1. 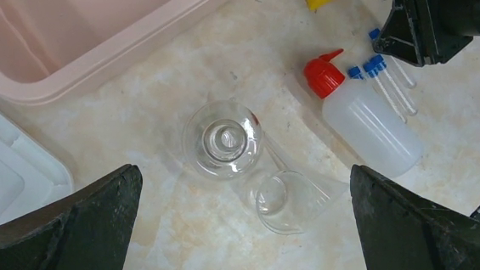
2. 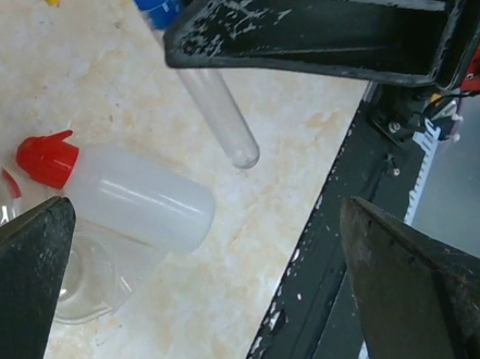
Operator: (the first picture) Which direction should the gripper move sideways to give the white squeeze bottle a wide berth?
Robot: Left.
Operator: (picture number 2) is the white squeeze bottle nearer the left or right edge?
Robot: Left.
